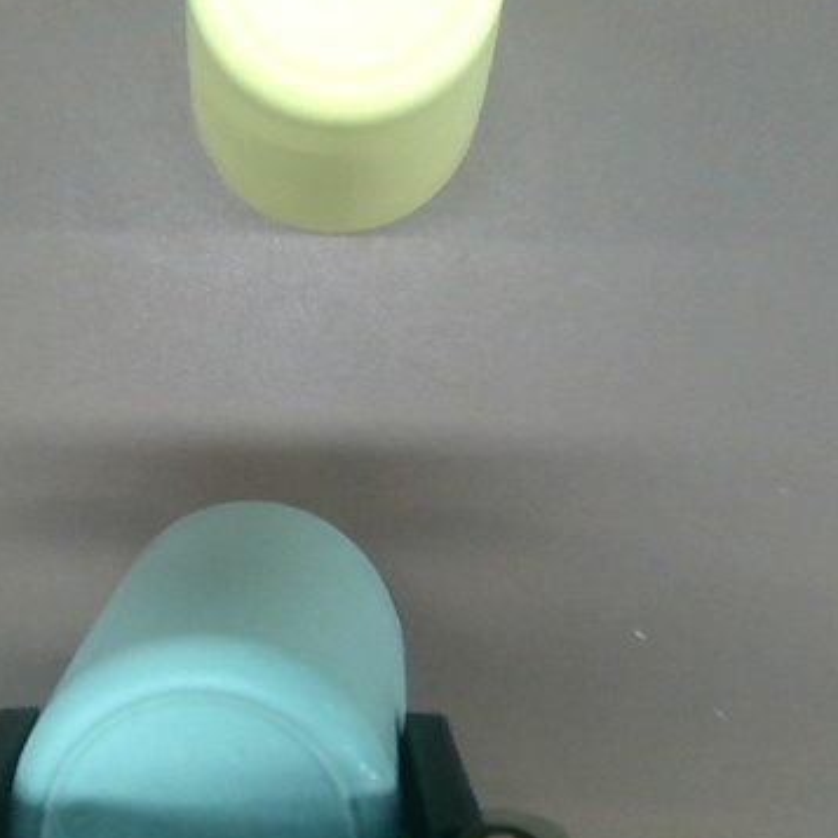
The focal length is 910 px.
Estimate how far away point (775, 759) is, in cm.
24.9
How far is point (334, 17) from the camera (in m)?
0.156
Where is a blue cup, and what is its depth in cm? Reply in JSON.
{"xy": [205, 808], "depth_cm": 11.8}
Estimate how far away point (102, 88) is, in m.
0.239
